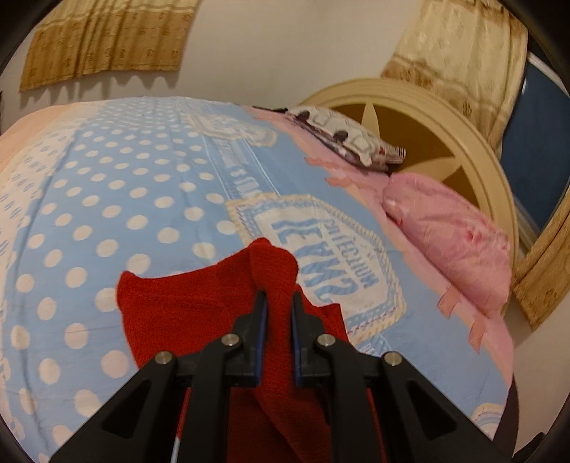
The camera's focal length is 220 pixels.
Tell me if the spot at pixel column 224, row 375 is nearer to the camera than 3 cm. No
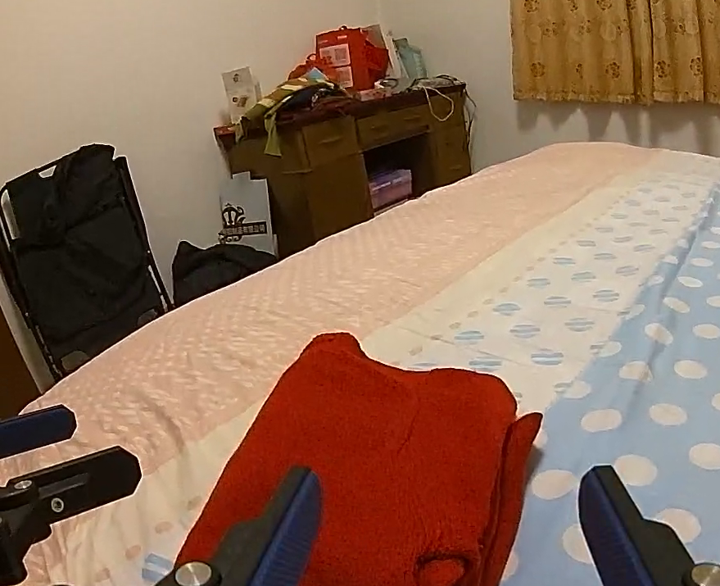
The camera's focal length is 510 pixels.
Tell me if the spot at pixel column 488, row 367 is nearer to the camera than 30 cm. No
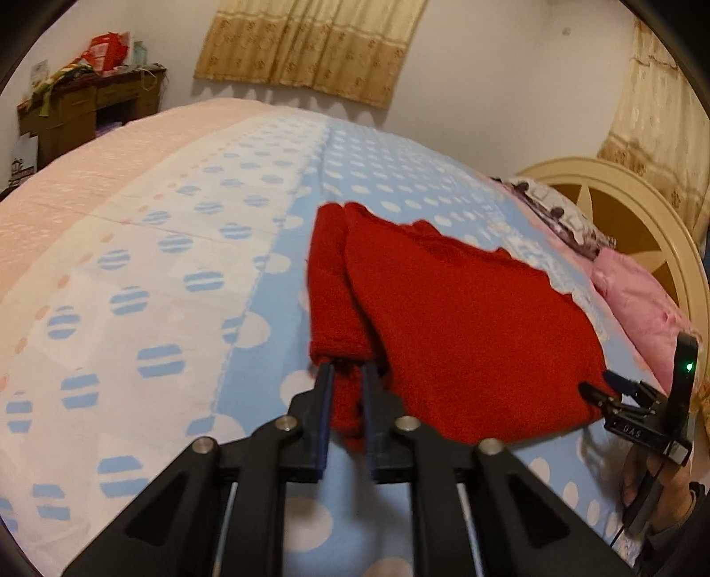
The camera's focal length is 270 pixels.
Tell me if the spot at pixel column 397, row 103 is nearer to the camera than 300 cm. Yes
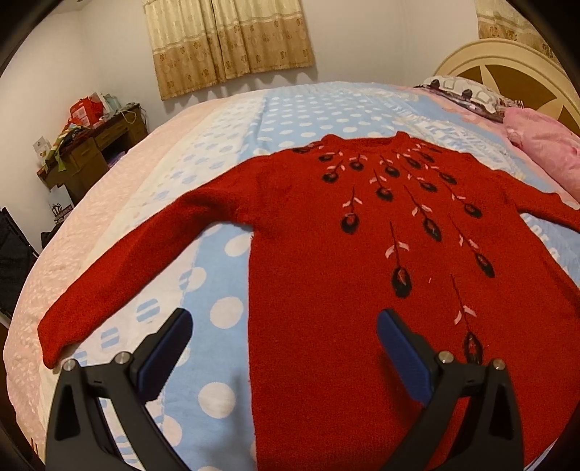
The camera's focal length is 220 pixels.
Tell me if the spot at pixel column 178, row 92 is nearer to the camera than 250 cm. Yes
